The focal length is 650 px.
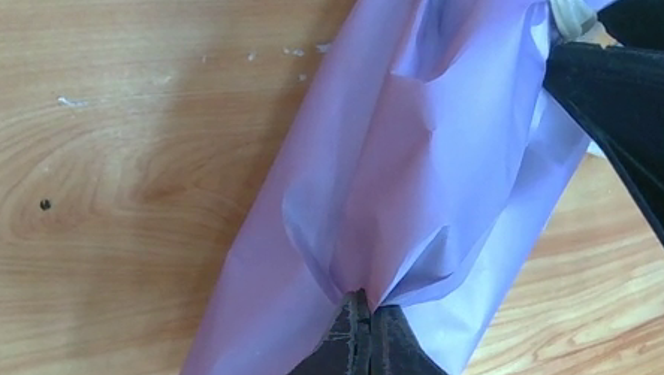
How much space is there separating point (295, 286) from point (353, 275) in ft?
0.052

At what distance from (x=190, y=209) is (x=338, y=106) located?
0.194ft

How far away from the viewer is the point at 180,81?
0.619ft

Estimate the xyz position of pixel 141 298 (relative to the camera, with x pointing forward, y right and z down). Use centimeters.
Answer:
(19.1, -5.6, 3.3)

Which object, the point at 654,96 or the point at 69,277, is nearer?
the point at 654,96

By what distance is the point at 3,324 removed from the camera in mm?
174

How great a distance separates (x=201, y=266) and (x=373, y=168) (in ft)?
0.252

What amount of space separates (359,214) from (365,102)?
0.033m

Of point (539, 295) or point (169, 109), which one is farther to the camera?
point (539, 295)

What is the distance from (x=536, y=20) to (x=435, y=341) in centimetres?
8.5

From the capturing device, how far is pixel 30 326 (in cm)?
17.7

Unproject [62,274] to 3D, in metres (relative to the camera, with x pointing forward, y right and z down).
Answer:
(0.180, -0.073, 0.024)

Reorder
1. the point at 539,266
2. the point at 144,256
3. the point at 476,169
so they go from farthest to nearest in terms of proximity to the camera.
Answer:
the point at 539,266 → the point at 144,256 → the point at 476,169

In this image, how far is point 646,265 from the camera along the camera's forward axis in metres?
0.317

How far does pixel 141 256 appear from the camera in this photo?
190 mm

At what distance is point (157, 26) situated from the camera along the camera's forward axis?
0.602 feet

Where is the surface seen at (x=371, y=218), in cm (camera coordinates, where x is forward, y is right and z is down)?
(14.3, 0.9, 0.7)

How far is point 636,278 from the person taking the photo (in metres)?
0.315

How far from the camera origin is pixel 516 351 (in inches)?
10.92

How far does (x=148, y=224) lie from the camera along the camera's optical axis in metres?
0.189

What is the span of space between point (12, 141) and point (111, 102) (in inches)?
1.04

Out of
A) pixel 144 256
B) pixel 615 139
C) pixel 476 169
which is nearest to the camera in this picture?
pixel 476 169

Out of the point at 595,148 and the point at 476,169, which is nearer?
the point at 476,169
